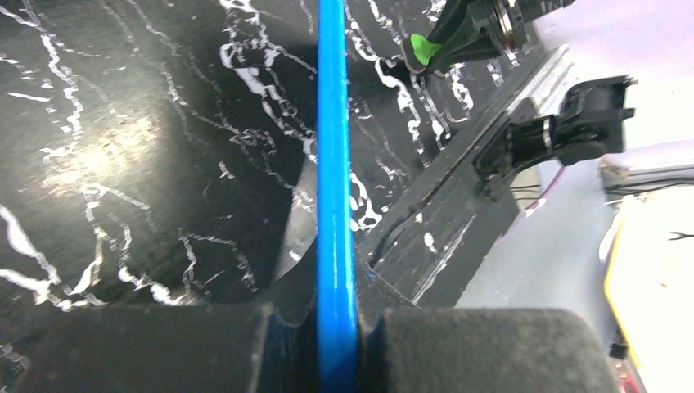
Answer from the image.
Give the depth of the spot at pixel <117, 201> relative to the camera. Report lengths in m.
About 0.239 metres.

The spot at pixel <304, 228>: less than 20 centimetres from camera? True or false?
False.

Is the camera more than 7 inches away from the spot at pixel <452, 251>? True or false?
True.

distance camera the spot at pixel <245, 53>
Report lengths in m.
About 0.301 metres.

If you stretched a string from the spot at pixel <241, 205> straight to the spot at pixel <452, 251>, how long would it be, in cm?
About 26.6 centimetres.

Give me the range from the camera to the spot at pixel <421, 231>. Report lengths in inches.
About 16.0 inches.

